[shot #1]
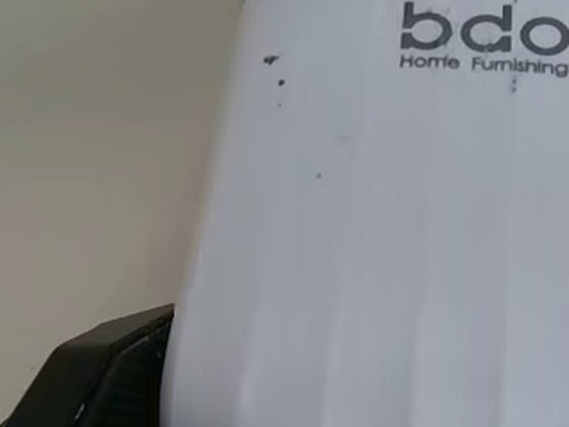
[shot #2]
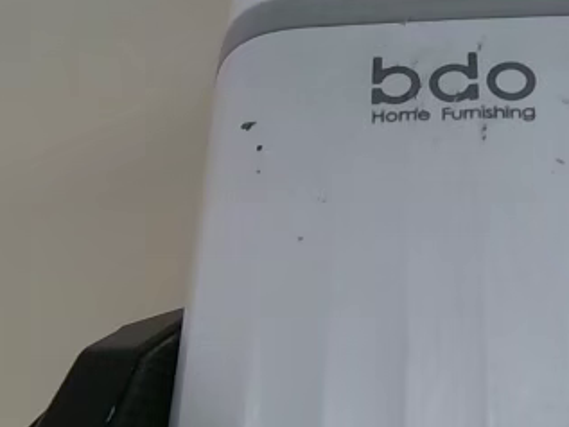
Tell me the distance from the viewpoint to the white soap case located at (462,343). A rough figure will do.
~6cm.

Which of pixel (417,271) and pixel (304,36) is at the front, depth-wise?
Pixel (417,271).

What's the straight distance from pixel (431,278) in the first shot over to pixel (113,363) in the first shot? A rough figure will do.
~3cm.

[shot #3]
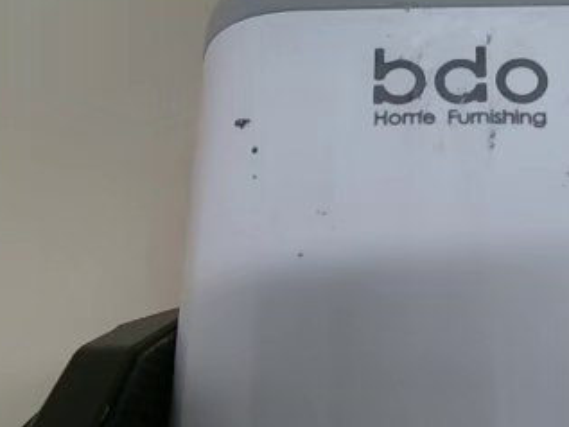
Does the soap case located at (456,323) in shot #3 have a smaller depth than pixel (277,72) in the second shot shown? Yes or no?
Yes.

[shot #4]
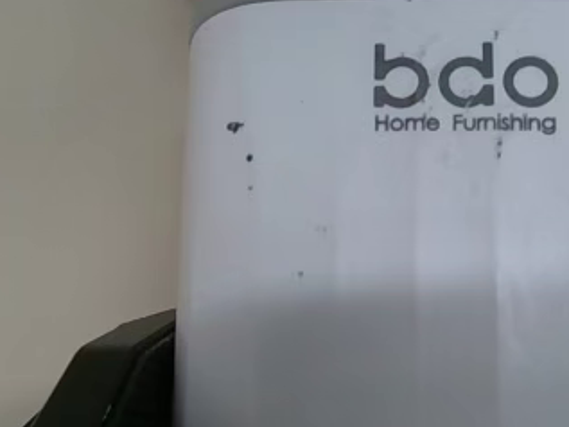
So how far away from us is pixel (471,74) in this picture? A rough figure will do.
~7cm.

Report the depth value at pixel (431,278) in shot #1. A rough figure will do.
~7cm.

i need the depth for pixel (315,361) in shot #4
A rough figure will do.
~7cm.

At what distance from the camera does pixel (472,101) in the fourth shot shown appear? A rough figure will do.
~7cm.

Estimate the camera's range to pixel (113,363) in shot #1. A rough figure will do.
~7cm.

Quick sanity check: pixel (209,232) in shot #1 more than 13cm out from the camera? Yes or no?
No.

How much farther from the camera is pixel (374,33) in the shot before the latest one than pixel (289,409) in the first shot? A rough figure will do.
2cm.

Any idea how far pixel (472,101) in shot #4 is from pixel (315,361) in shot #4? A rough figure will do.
~3cm.

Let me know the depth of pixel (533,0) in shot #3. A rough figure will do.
~8cm.

